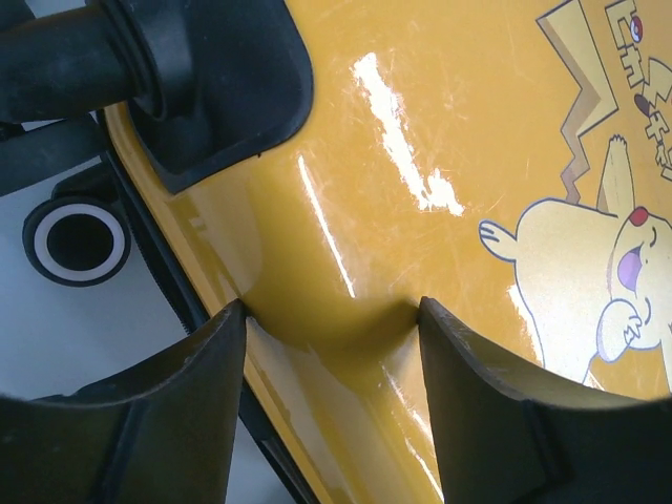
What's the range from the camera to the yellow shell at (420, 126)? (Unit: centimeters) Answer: around 14.8 cm
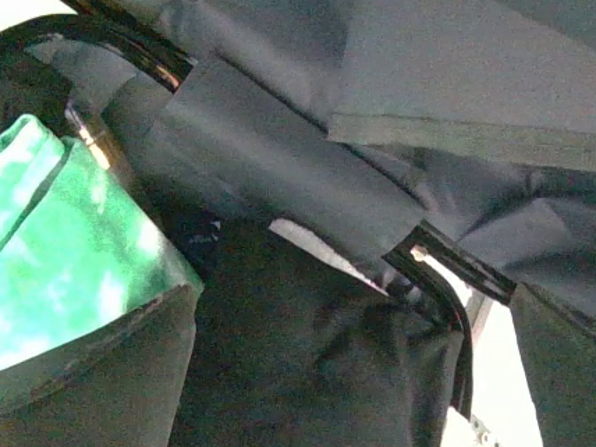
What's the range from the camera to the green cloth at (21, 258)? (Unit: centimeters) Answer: around 27.2 cm
